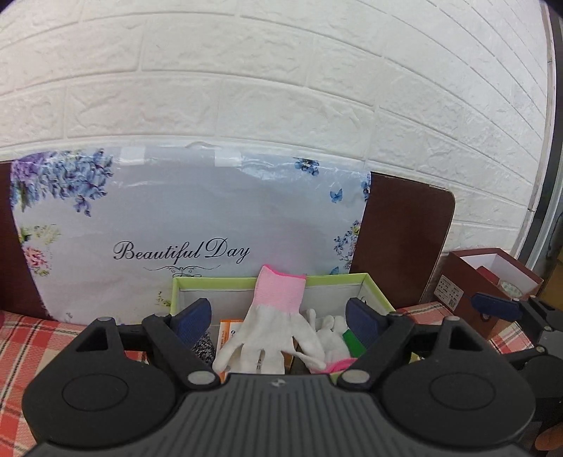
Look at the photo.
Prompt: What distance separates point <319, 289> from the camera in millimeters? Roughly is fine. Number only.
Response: 367

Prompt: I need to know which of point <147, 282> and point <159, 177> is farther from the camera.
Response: point <147, 282>

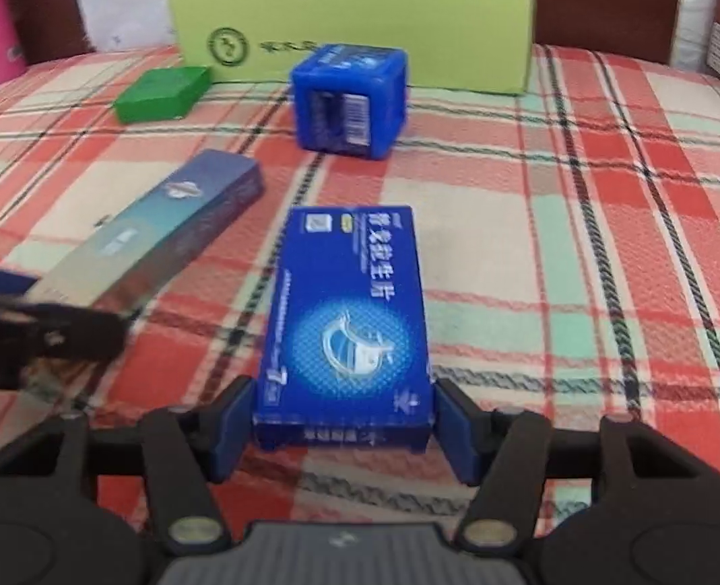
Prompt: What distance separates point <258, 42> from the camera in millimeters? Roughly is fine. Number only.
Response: 341

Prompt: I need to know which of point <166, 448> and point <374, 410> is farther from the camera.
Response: point <374, 410>

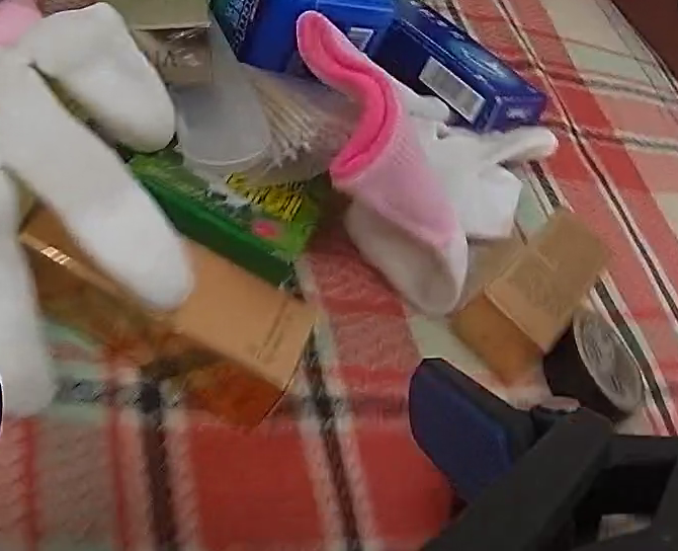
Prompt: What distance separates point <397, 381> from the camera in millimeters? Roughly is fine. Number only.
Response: 238

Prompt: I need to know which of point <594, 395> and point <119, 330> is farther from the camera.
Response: point <594, 395>

